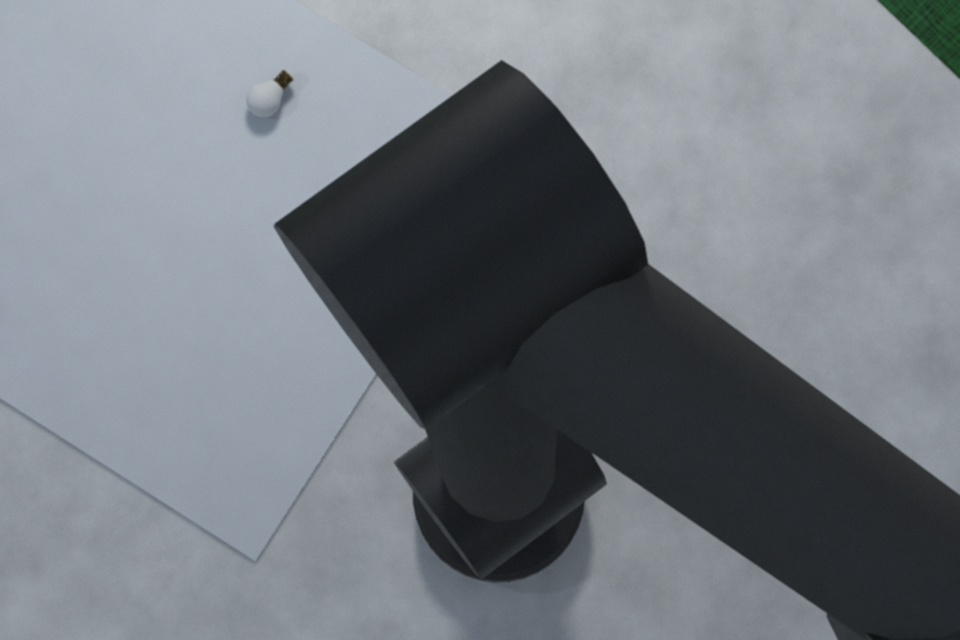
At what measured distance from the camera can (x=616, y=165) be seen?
4.800 ft

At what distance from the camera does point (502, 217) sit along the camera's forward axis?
2.201 feet

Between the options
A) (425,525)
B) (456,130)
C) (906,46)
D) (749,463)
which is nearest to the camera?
(456,130)

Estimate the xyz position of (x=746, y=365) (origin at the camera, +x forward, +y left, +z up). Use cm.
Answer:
(73.4, -9.9, -1.7)

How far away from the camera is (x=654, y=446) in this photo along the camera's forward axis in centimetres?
72.5

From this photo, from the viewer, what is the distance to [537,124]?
677mm

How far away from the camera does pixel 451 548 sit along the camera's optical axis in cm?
137.7

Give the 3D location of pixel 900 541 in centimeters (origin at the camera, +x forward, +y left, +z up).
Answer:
(76.1, -16.2, -8.5)

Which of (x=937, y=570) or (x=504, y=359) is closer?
(x=504, y=359)

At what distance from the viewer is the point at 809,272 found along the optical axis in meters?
1.448

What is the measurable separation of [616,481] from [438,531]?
0.450 feet

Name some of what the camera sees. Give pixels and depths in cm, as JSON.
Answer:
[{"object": "bulb", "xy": [268, 95], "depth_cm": 144.6}]

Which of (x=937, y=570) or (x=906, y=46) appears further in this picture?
(x=906, y=46)

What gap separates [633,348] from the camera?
708 mm

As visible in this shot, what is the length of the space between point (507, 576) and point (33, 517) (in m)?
0.344

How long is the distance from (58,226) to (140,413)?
6.03 inches

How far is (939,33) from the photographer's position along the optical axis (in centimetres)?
241.4

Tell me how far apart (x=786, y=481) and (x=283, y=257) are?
76.3 centimetres
